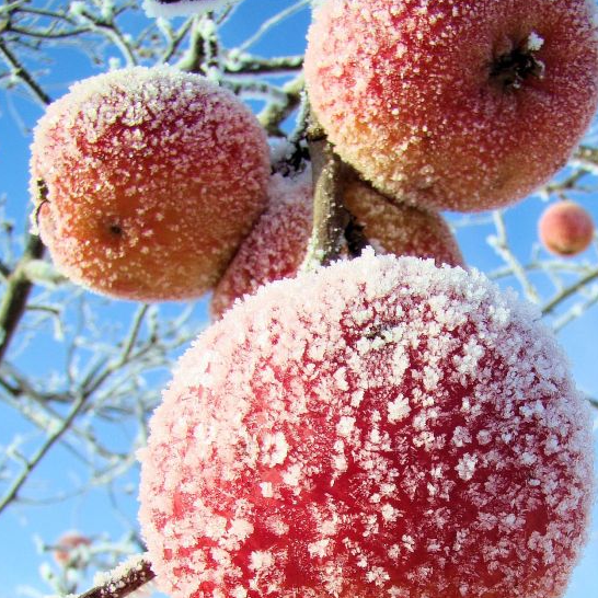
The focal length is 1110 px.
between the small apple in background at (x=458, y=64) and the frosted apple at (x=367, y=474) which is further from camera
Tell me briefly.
The small apple in background is more distant.
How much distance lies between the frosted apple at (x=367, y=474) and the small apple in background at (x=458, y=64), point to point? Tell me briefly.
I'd say 8.6 cm.
